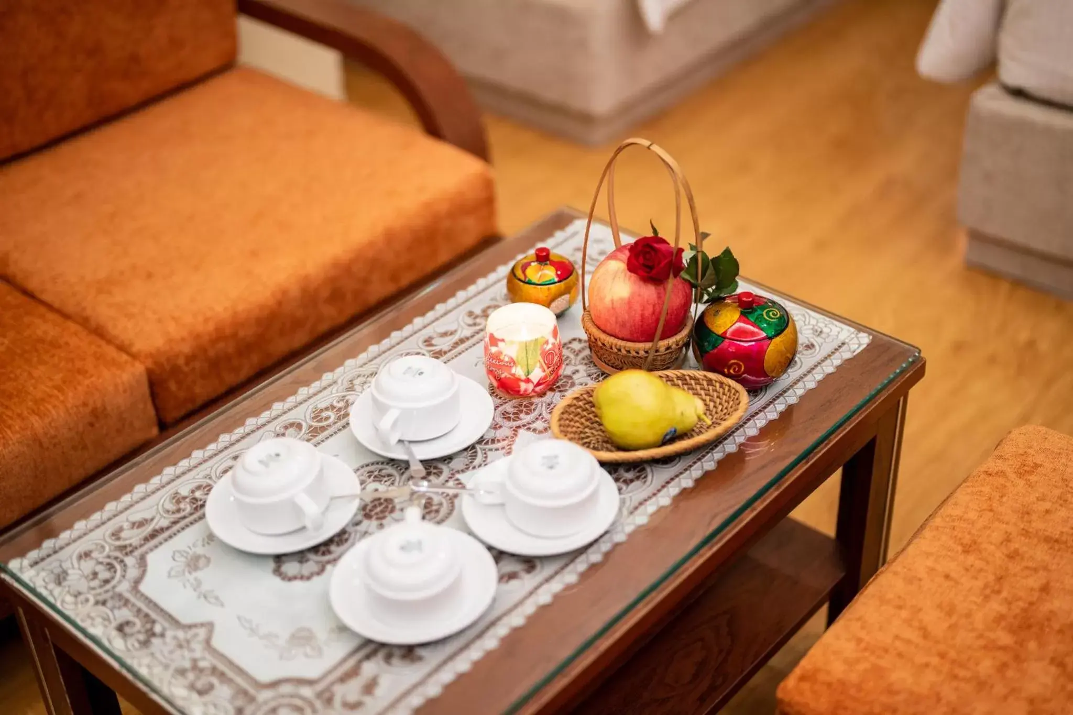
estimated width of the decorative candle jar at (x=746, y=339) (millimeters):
99
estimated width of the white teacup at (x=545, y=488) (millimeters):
85
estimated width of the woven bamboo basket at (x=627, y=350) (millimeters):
113
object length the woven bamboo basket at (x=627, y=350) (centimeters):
21.9
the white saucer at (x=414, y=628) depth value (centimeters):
147.7
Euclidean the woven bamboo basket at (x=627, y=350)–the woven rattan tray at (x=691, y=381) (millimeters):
68
